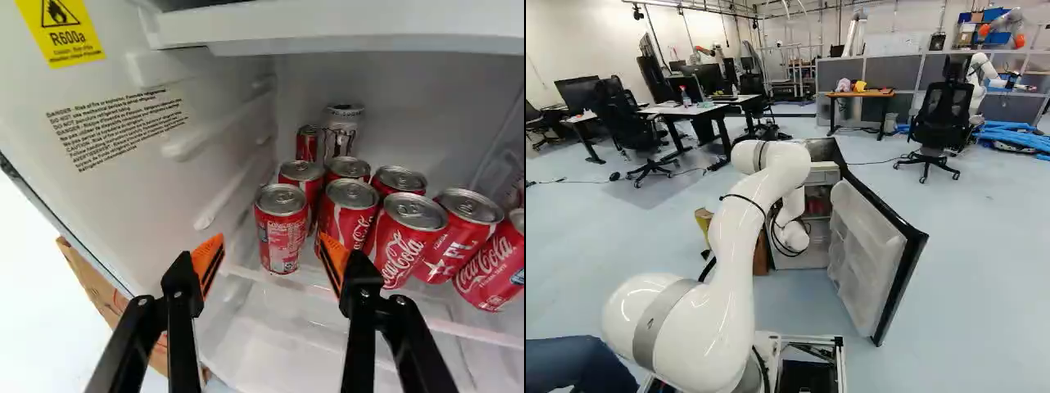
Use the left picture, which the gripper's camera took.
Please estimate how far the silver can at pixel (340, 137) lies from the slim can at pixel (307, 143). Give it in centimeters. roughly 5.9 centimeters
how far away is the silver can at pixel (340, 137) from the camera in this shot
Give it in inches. roughly 11.0 inches
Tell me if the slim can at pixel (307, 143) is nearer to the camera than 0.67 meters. yes
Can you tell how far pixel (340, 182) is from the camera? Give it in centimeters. roughly 21.7 centimeters
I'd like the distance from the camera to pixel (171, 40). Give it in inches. roughly 4.6 inches
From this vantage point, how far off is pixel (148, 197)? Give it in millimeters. roughly 142 millimeters
